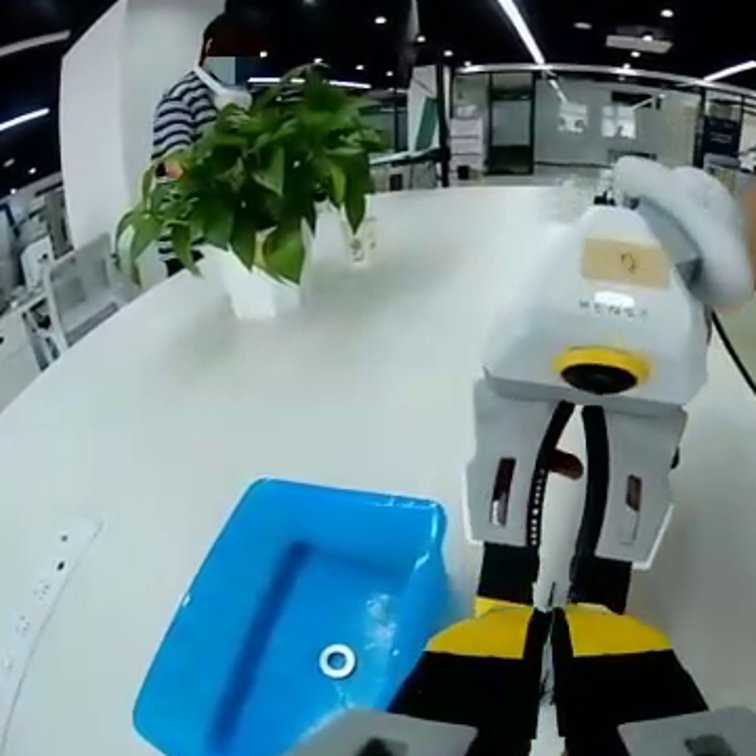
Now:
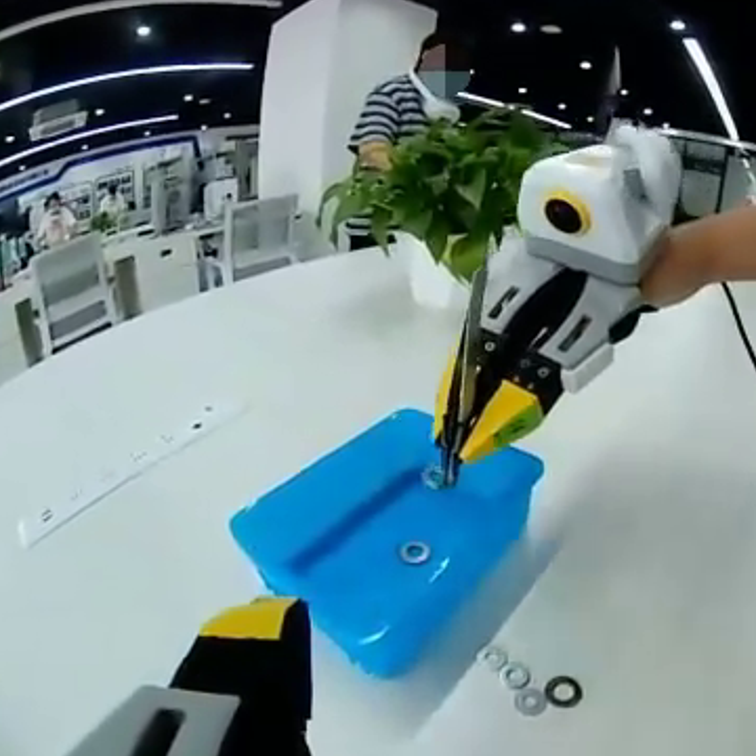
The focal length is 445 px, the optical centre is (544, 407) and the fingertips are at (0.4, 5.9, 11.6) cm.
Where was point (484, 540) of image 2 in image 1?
[407, 618]
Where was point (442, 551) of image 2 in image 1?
[367, 650]
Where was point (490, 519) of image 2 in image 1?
[405, 588]
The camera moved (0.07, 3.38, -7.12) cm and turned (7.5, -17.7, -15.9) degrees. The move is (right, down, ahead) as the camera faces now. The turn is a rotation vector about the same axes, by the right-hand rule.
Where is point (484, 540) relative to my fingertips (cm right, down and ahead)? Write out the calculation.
Same point in image 1: (407, 618)
Lens distortion: too large to triangulate
Depth by eye ≈ 24.0 cm
Right of the camera ≈ -3.4 cm
Down from the camera ≈ 7.5 cm
From the fingertips = (right, down, depth) − fingertips = (-3.4, 7.5, 24.0) − (0.4, 5.9, 11.6) = (-3.8, 1.6, 12.4) cm
Is that point where the fingertips would close? no
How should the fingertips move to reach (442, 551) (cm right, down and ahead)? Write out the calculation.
Same point in image 1: (367, 650)
Lens distortion: too large to triangulate
Depth by eye ≈ 27.0 cm
Right of the camera ≈ -6.6 cm
Down from the camera ≈ 9.3 cm
From the fingertips = (right, down, depth) − fingertips = (-6.6, 9.3, 27.0) − (0.4, 5.9, 11.6) = (-7.0, 3.4, 15.4) cm
Is that point where the fingertips would close? no
